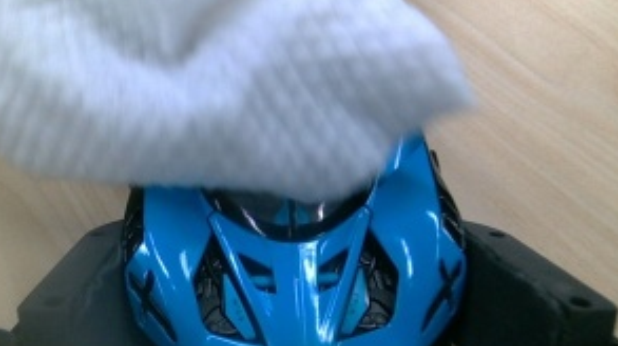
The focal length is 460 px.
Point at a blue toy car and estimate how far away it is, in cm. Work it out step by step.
Pixel: (292, 294)
Edge pixels: (137, 329), (464, 263)
Size in pixels = sqrt((464 - 137)**2 + (329 - 263)**2) = 334 px
Real size ~ 5.7 cm
Depth = focal length * real size / size in pixels = 460 * 5.7 / 334 = 7.9 cm
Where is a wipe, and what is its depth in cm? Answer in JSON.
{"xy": [245, 81], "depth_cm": 8.2}
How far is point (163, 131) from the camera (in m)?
0.082
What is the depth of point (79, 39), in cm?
8.3
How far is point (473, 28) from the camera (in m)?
0.157
